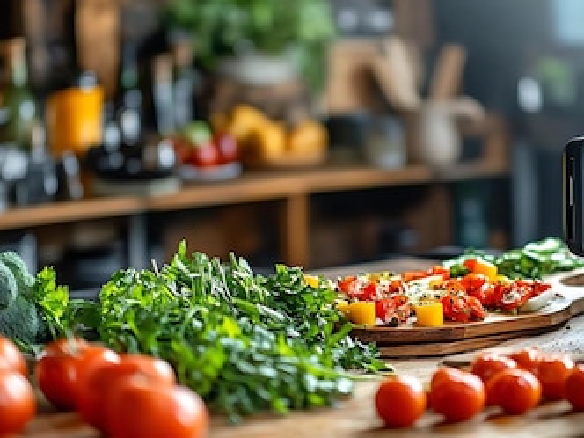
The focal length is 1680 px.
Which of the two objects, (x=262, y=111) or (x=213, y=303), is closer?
(x=213, y=303)

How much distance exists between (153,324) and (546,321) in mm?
829

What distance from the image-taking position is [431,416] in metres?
2.46

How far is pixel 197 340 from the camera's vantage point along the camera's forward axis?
2.50m

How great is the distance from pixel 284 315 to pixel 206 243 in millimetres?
3312

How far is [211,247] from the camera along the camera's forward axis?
612 centimetres

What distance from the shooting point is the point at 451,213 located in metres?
6.58

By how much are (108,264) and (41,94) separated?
647 mm

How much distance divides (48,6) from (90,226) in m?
0.77

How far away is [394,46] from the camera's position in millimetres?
6454

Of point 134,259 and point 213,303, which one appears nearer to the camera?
point 213,303

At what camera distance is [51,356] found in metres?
2.48

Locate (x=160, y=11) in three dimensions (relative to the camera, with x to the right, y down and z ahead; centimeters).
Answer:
(-47, -74, 603)

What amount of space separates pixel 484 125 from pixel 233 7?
1101 mm

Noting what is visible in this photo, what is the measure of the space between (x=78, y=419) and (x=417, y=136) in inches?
154

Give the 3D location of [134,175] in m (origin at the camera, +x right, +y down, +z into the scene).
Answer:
(-0.51, -0.14, 5.48)

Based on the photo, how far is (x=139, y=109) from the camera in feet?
19.6

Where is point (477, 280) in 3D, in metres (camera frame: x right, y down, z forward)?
(0.35, 0.12, 3.14)

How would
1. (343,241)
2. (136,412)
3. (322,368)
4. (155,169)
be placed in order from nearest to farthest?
(136,412) → (322,368) → (155,169) → (343,241)

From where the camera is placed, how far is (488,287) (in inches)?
123

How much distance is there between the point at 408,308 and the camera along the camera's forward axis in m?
2.99

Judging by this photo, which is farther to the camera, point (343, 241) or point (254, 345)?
point (343, 241)

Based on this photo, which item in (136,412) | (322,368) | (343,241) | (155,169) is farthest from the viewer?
(343,241)
